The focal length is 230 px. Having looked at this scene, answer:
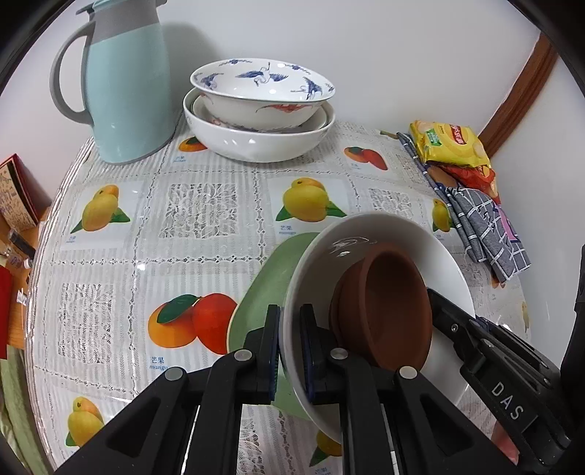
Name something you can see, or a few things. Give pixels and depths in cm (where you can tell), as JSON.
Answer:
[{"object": "brown clay dish", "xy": [384, 311], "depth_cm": 12.3}, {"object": "green plate", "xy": [263, 292], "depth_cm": 15.5}, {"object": "pale blue jug", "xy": [124, 84]}, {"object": "blue-patterned bowl", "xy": [261, 88], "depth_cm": 27.6}, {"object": "folded checked cloth", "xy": [483, 227]}, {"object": "larger white bowl", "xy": [256, 141], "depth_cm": 20.0}]

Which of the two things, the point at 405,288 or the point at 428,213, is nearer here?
the point at 405,288

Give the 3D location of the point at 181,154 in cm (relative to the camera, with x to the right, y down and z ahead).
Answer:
(-14.0, -13.1, 24.9)

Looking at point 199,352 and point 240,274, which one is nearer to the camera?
point 199,352

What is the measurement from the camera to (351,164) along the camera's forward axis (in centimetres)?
30.6

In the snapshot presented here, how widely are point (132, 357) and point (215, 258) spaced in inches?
4.69

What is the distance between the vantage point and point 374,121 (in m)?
0.40

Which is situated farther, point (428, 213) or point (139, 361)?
point (428, 213)

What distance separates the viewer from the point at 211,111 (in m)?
0.21

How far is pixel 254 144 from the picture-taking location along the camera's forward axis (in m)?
0.20

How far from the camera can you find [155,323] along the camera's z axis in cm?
15.9

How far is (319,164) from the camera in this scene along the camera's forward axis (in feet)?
0.94

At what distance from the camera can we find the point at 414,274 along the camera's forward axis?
120mm

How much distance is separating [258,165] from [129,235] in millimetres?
173

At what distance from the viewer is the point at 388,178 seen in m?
0.31

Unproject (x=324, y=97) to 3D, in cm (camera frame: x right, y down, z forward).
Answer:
(4.2, -18.5, 21.5)

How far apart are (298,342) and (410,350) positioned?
6.9cm

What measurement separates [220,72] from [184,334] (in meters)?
0.33
